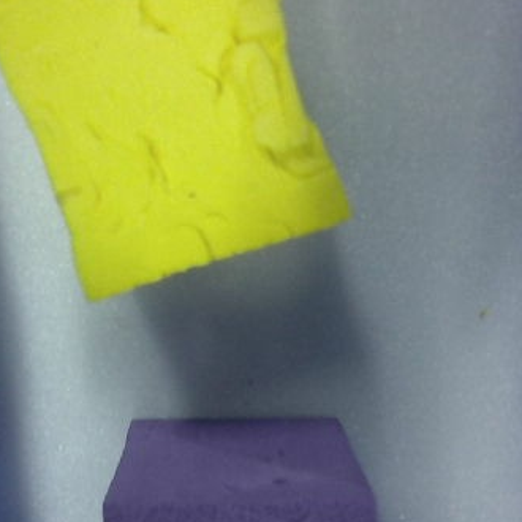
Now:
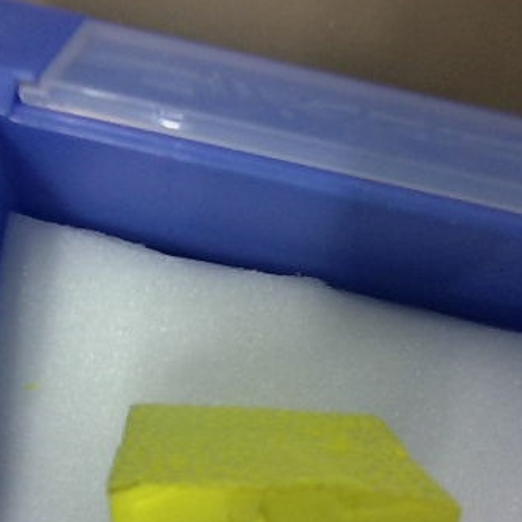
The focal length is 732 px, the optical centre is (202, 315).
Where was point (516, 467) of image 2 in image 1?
out of view
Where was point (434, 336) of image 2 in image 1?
out of view
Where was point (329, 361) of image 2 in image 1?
out of view
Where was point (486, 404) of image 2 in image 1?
out of view
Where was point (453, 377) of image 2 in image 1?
out of view
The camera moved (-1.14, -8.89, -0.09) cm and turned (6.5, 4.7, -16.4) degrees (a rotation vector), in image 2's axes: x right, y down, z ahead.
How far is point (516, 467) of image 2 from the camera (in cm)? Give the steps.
In image 1: out of view, so can't triangulate
Estimated depth ≈ 20.3 cm
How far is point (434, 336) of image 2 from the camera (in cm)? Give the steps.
In image 1: out of view, so can't triangulate
Estimated depth ≈ 20.0 cm
